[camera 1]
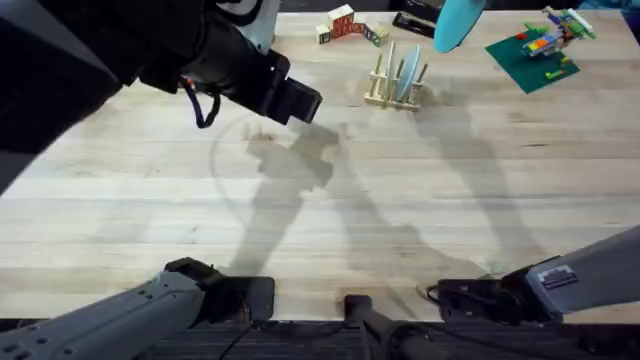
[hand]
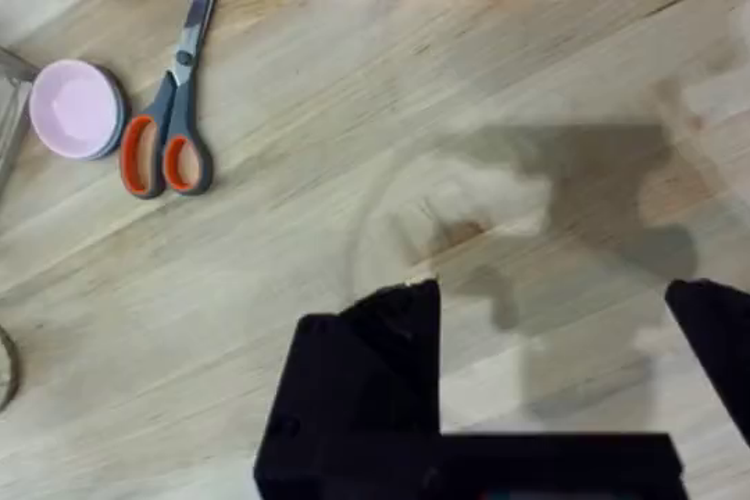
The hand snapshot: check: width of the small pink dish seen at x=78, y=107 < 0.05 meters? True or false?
False.
